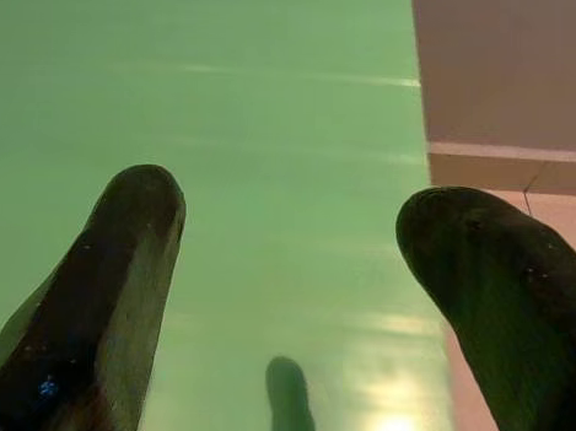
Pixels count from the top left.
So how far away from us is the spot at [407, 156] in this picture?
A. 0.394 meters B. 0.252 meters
B.
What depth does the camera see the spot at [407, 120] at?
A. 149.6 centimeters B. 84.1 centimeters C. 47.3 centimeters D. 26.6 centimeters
D.
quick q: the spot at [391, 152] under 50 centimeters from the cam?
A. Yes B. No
A.
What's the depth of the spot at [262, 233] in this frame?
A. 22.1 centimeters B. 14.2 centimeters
A.
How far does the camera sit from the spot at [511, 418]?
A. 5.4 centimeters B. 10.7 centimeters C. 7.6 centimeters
C.
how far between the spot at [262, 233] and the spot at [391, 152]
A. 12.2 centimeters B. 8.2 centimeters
B.
